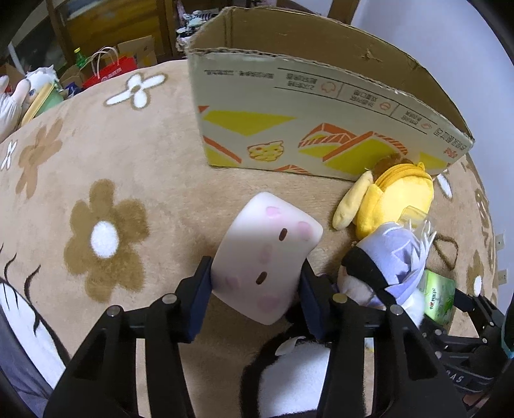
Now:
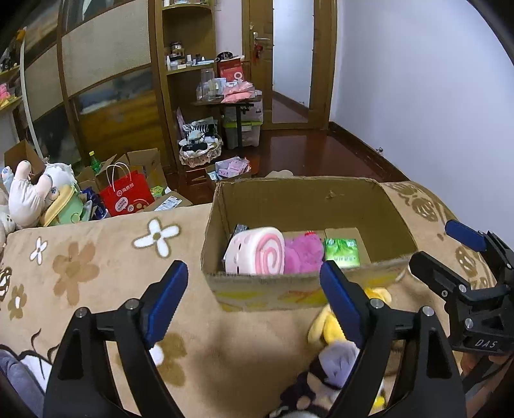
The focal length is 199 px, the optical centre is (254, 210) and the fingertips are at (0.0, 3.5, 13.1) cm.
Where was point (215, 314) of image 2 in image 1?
[198, 172]
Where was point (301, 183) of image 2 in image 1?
[333, 26]
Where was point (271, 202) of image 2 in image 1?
[292, 40]
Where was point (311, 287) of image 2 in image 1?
[359, 126]
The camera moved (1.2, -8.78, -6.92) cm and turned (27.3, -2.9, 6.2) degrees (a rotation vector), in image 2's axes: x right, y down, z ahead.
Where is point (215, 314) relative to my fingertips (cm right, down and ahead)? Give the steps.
In image 1: (198, 172)
Lens distortion: too large to triangulate
Estimated depth ≈ 23.6 cm
Right of the camera ≈ -5.2 cm
Down from the camera ≈ 14.0 cm
Offset = (right, down, depth) - fingertips = (-5.2, 14.0, 23.6) - (0.0, 3.5, 13.1) = (-5.2, 10.5, 10.5) cm
Between the fingers? no
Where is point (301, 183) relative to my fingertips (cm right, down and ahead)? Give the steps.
In image 1: (333, 26)
Lens distortion: too large to triangulate
Estimated depth ≈ 27.4 cm
Right of the camera = (x - centre x) · depth / focal length = (301 - 254) · 27.4 / 199 = 6.5 cm
Down from the camera = (y - centre y) · depth / focal length = (183 - 210) · 27.4 / 199 = -3.7 cm
Offset = (right, down, depth) - fingertips = (6.5, -3.7, 27.4) - (0.0, 3.5, 13.1) = (6.5, -7.2, 14.3) cm
Between the fingers? no
